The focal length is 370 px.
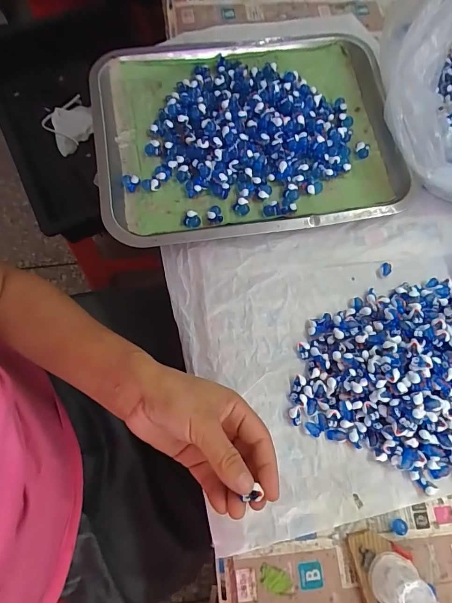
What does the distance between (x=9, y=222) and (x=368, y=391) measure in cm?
136.1

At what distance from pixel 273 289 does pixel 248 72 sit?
11.29 inches

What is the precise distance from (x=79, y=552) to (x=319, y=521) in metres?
0.258

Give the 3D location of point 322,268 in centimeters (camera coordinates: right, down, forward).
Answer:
(10.5, -3.5, 40.4)

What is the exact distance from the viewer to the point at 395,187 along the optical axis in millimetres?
420

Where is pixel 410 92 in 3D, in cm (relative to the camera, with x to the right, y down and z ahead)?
(19.7, -22.3, 39.6)

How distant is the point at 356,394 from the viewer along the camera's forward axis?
344 millimetres

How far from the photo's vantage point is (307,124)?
1.440 feet

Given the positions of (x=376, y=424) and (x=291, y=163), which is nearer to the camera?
(x=376, y=424)

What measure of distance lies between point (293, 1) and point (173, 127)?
0.304 metres

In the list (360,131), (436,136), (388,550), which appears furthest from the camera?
(360,131)

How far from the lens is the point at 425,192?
42.9 cm

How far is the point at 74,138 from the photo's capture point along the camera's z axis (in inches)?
29.45

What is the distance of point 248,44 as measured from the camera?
476mm

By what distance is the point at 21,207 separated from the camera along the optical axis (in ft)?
4.159

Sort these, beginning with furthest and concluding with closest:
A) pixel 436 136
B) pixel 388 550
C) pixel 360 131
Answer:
pixel 360 131 > pixel 436 136 > pixel 388 550

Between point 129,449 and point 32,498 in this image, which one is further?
point 129,449

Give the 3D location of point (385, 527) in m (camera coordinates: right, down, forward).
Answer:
(0.142, 0.201, 0.330)

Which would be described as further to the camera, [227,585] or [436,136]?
[436,136]

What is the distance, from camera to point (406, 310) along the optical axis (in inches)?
14.93

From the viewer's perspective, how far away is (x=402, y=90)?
1.320ft

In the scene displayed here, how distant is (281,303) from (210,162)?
7.08 inches

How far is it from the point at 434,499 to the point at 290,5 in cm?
66.2
